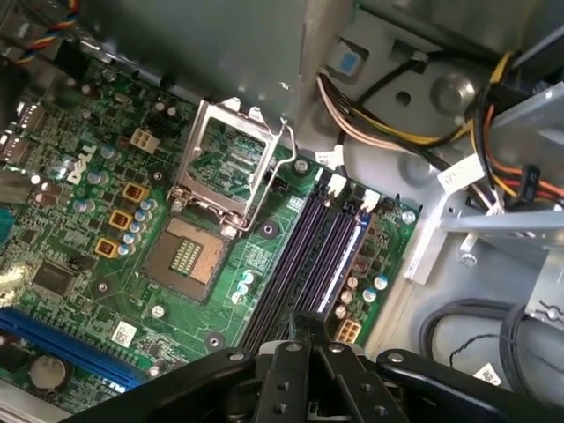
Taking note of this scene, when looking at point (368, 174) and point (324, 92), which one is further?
point (368, 174)

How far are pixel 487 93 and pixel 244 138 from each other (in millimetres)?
132

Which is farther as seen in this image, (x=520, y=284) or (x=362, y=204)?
(x=520, y=284)

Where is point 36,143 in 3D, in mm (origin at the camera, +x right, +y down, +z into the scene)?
(-152, -45, 213)

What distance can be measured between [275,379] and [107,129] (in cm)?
18.9

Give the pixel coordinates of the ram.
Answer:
(345,255)

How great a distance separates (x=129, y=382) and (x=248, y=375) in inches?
5.15

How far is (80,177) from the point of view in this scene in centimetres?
21.3

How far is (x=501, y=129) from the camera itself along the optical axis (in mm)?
173

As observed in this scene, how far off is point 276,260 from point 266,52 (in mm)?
120

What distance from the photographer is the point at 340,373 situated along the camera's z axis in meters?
0.097

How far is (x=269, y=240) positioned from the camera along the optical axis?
0.697ft

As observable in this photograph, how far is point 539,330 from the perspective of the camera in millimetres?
222

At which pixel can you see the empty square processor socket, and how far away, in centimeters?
(189, 255), 21.0 centimeters

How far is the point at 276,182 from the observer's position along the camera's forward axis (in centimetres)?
20.4

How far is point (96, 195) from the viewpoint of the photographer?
0.699 feet

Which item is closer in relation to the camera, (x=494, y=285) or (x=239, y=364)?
(x=239, y=364)

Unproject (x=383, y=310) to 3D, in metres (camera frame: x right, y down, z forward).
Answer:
(0.064, 0.061, 0.221)

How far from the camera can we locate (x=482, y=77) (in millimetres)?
227
